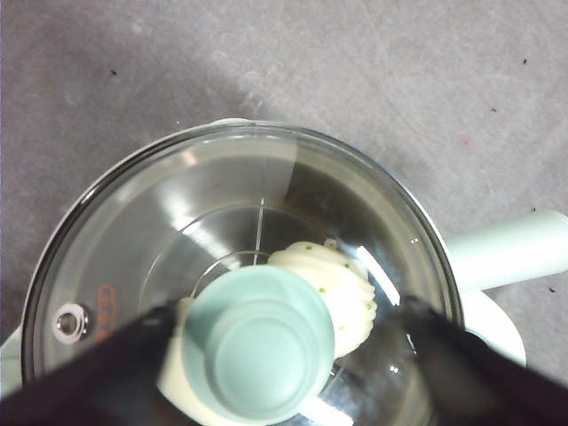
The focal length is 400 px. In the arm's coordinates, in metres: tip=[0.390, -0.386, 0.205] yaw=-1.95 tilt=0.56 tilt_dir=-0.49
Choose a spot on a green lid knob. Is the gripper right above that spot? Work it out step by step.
Green lid knob: pixel (258, 341)
Going straight down, the gripper lands at: (293, 310)
Offset right in the picture ≈ -0.010 m
Offset up in the picture ≈ -0.007 m
Picture right, in the arm's axes = (cos(yaw), sin(yaw)) = (cos(-1.95), sin(-1.95)) = (-0.370, -0.929)
Picture up, in the arm's axes = (-sin(yaw), cos(yaw)) = (0.929, -0.370)
Move = offset right * picture right + offset up * picture up = -0.010 * (-0.370, -0.929) + (-0.007) * (0.929, -0.370) = (-0.003, 0.012) m
Target = tip + move = (0.390, -0.386) + (-0.003, 0.012) = (0.387, -0.374) m
Length of the move = sqrt((-0.003)^2 + 0.012^2) = 0.012 m
Lined up (within 0.02 m)? 0.012 < 0.02, so yes
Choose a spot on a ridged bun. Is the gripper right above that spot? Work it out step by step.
Ridged bun: pixel (342, 287)
Going straight down, the gripper lands at: (293, 310)
Offset right in the picture ≈ 0.023 m
Offset up in the picture ≈ 0.007 m
Picture right, in the arm's axes = (cos(yaw), sin(yaw)) = (cos(-1.95), sin(-1.95)) = (-0.370, -0.929)
Picture up, in the arm's axes = (-sin(yaw), cos(yaw)) = (0.929, -0.370)
Move = offset right * picture right + offset up * picture up = 0.023 * (-0.370, -0.929) + 0.007 * (0.929, -0.370) = (-0.002, -0.024) m
Target = tip + move = (0.390, -0.386) + (-0.002, -0.024) = (0.388, -0.410) m
Length of the move = sqrt((-0.002)^2 + (-0.024)^2) = 0.024 m
Lined up (within 0.02 m)? 0.024 >= 0.02, so no
